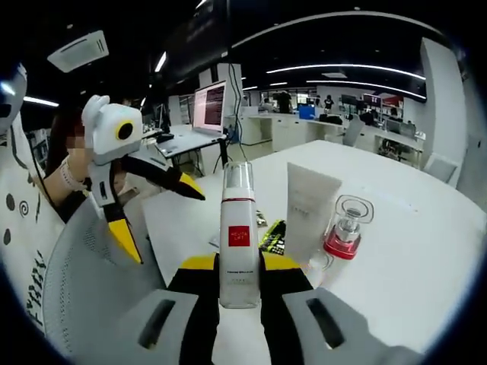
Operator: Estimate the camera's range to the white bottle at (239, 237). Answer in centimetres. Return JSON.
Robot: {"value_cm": 11.1}
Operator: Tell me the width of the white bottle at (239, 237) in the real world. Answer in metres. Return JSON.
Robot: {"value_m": 0.027}
